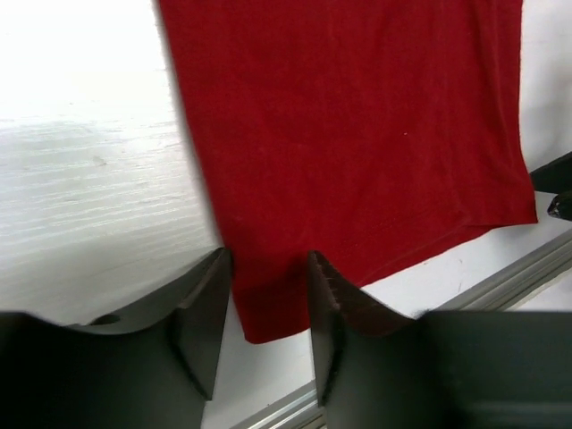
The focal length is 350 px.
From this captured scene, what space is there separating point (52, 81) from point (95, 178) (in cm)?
3.2

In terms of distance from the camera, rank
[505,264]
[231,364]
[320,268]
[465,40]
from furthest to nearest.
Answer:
[505,264]
[465,40]
[231,364]
[320,268]

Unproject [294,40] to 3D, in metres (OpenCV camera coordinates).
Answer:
(0.006, -0.075, 0.147)

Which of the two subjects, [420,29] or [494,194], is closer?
[420,29]

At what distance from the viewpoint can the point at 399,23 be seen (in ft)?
0.58

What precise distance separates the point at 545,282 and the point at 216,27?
346mm

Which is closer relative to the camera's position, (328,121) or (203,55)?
(203,55)

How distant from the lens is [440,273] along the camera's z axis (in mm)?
229

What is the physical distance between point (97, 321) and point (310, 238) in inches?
4.22

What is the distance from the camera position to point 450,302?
241mm

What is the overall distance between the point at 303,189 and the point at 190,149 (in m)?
0.05

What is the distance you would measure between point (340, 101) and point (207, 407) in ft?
0.45

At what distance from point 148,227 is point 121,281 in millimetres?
22

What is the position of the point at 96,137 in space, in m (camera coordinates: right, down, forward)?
(-0.062, -0.027, 0.118)

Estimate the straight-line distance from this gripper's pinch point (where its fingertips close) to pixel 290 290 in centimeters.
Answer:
2.7

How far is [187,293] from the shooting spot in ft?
0.31

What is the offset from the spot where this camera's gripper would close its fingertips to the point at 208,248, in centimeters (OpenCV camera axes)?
(-2.4, -0.4, -0.6)

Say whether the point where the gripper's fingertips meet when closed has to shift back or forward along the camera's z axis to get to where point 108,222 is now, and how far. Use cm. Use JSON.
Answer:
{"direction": "back", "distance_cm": 2.6}

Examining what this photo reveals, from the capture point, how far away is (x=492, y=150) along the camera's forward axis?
22.9cm

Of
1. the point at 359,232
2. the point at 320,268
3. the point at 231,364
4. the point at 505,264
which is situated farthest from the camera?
the point at 505,264

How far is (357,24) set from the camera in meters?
0.16

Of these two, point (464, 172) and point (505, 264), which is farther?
point (505, 264)

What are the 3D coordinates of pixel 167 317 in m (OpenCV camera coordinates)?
(-0.024, 0.022, 0.077)

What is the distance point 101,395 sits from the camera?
0.168 feet

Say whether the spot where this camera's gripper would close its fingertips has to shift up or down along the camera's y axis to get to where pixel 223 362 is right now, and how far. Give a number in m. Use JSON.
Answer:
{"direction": "down", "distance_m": 0.048}

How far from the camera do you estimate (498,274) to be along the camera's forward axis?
26.9 centimetres

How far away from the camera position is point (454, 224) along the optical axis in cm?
21.8
